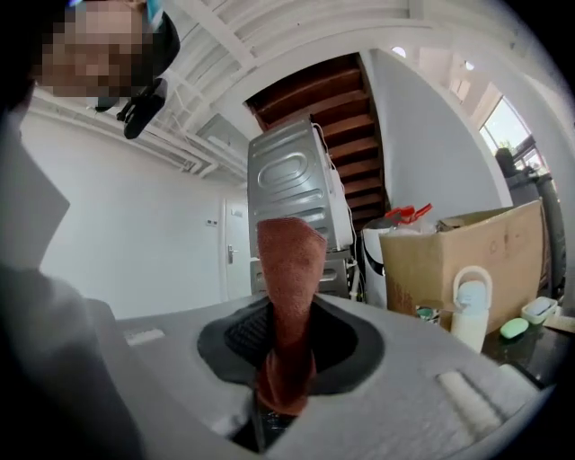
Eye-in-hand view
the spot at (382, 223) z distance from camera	102.6 cm
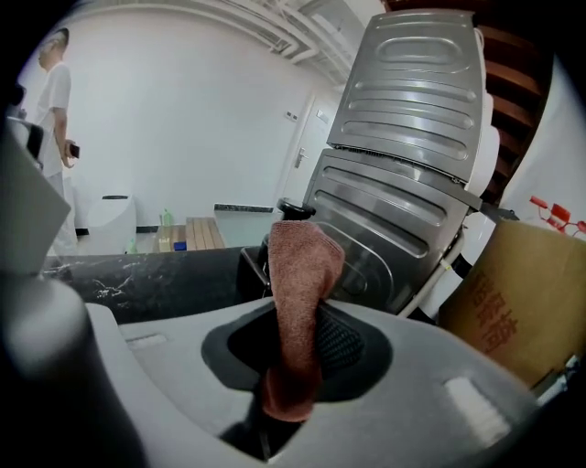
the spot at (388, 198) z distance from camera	33.6 cm
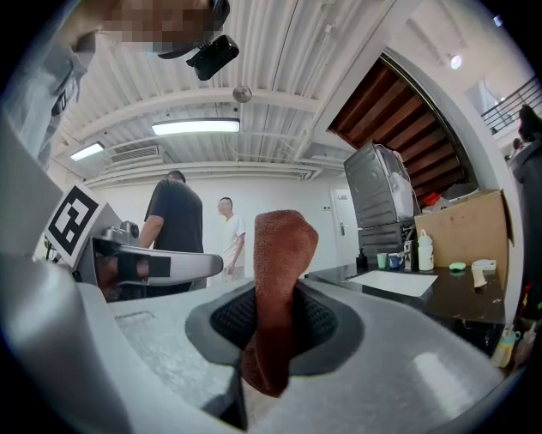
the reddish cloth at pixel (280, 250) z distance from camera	9.4 cm
